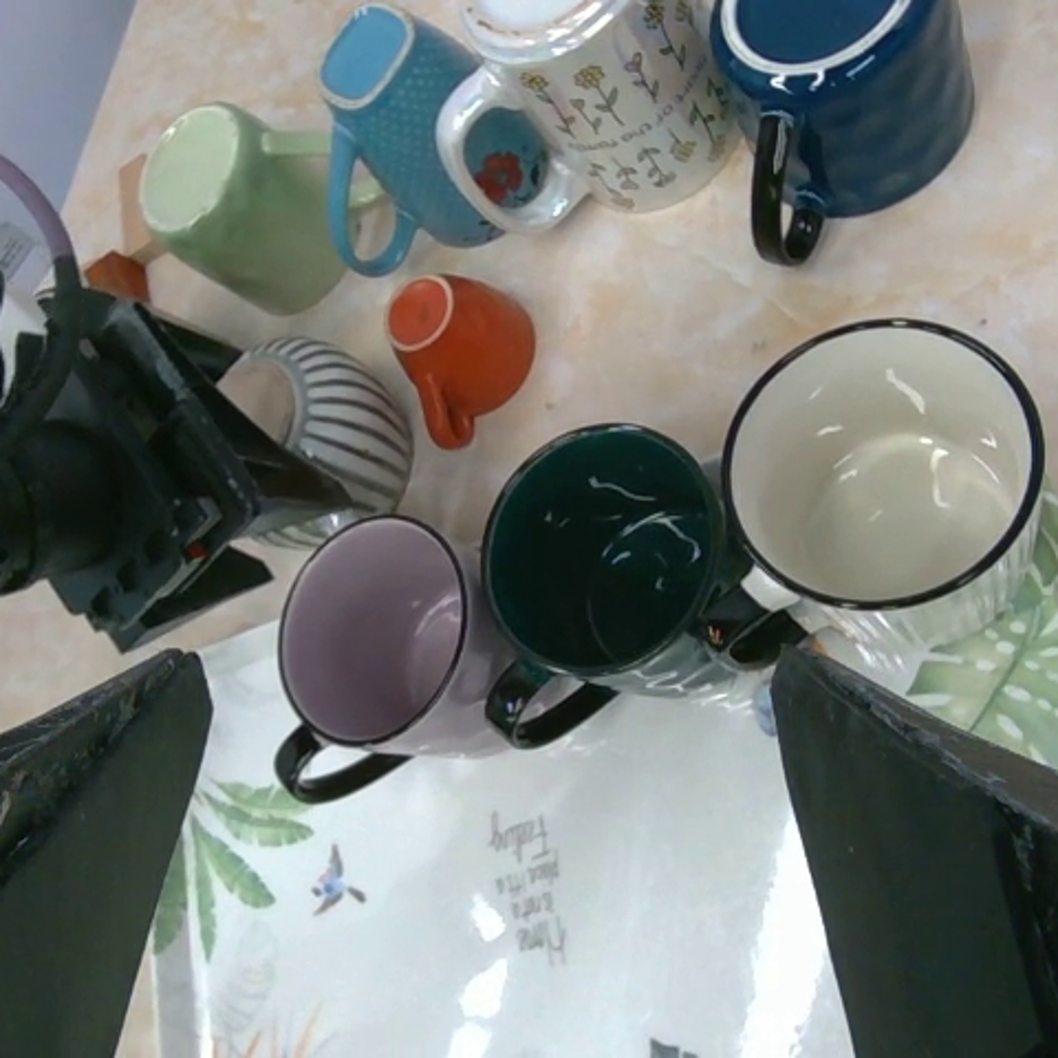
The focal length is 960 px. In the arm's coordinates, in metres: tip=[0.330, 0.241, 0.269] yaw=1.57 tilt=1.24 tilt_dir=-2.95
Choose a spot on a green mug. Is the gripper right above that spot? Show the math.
Green mug: at (230, 192)
Where the gripper would land: (818, 774)
Gap right in the picture: about -0.238 m
Gap up in the picture: about 0.282 m
Picture right, in the arm's axes = (cos(yaw), sin(yaw)) = (cos(1.57), sin(1.57)) = (0.001, 1.000)
Picture up, in the arm's axes = (-sin(yaw), cos(yaw)) = (-1.000, 0.001)
Move = gap right * picture right + gap up * picture up = -0.238 * (0.001, 1.000) + 0.282 * (-1.000, 0.001) = (-0.282, -0.238) m
New position = tip + move = (0.330, 0.241) + (-0.282, -0.238) = (0.048, 0.003) m
Length of the move = sqrt((-0.282)^2 + (-0.238)^2) = 0.369 m
Lined up (within 0.02 m)? 0.369 >= 0.02, so no
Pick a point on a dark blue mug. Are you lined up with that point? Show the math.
Dark blue mug: at (847, 67)
Where the gripper would land: (818, 774)
Gap right in the picture: about 0.052 m
Gap up in the picture: about 0.229 m
Picture right, in the arm's axes = (cos(yaw), sin(yaw)) = (cos(1.57), sin(1.57)) = (0.001, 1.000)
Picture up, in the arm's axes = (-sin(yaw), cos(yaw)) = (-1.000, 0.001)
Move = gap right * picture right + gap up * picture up = 0.052 * (0.001, 1.000) + 0.229 * (-1.000, 0.001) = (-0.229, 0.052) m
New position = tip + move = (0.330, 0.241) + (-0.229, 0.052) = (0.101, 0.293) m
Length of the move = sqrt((-0.229)^2 + 0.052^2) = 0.235 m
Lined up (within 0.02 m)? 0.235 >= 0.02, so no
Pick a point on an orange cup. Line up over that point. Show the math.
Orange cup: at (457, 325)
Where the gripper would land: (818, 774)
Gap right in the picture: about -0.128 m
Gap up in the picture: about 0.197 m
Picture right, in the arm's axes = (cos(yaw), sin(yaw)) = (cos(1.57), sin(1.57)) = (0.001, 1.000)
Picture up, in the arm's axes = (-sin(yaw), cos(yaw)) = (-1.000, 0.001)
Move = gap right * picture right + gap up * picture up = -0.128 * (0.001, 1.000) + 0.197 * (-1.000, 0.001) = (-0.197, -0.128) m
New position = tip + move = (0.330, 0.241) + (-0.197, -0.128) = (0.133, 0.113) m
Length of the move = sqrt((-0.197)^2 + (-0.128)^2) = 0.235 m
Lined up before the move (within 0.02 m)? 0.235 >= 0.02, so no
